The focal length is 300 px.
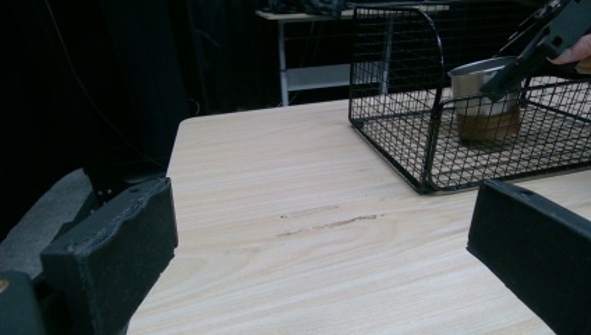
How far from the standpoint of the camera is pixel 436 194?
305mm

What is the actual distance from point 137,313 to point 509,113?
0.411 metres

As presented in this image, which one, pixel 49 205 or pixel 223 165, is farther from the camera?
pixel 49 205

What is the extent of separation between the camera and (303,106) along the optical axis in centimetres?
56.2

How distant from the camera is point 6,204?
1.236 metres

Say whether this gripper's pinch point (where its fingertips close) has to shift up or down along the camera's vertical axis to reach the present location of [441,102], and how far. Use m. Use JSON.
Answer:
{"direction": "up", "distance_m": 0.062}

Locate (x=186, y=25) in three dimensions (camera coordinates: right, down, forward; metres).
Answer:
(-0.537, -0.694, 1.473)

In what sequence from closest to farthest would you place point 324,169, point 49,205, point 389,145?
point 324,169 < point 389,145 < point 49,205

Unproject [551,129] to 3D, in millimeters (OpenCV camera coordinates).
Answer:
(356, -54, 417)

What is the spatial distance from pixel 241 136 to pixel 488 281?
0.353 m

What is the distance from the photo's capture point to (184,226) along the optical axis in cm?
28.2

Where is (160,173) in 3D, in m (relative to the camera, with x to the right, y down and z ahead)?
(-0.683, 0.030, 1.529)

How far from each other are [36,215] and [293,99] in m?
1.768

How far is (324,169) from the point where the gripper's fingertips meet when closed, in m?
0.248

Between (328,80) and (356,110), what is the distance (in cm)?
169.6

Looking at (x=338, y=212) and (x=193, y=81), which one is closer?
(x=338, y=212)

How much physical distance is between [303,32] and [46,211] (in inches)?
78.97

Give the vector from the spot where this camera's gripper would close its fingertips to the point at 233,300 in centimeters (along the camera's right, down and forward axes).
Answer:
(-5.3, 8.5, 9.7)

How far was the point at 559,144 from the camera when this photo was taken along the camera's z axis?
1.249 feet

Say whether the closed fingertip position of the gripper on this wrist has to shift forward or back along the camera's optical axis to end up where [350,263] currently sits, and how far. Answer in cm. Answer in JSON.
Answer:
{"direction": "forward", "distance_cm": 12.1}

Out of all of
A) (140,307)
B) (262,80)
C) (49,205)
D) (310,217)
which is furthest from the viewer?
(262,80)

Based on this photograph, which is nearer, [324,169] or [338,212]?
[338,212]

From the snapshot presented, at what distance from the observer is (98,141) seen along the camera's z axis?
131.4cm

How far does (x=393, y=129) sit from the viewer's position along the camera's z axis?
45.3 cm

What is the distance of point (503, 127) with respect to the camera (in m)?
0.351

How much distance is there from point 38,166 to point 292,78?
152.3 cm

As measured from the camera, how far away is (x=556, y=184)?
0.308 meters
